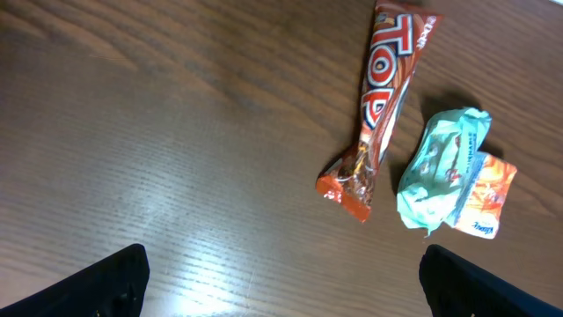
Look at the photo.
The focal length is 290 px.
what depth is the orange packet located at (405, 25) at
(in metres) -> 0.21 m
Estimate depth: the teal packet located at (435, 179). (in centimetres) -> 24 cm
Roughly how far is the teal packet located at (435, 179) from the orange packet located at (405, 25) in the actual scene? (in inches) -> 5 in
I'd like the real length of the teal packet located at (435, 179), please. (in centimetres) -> 11 cm
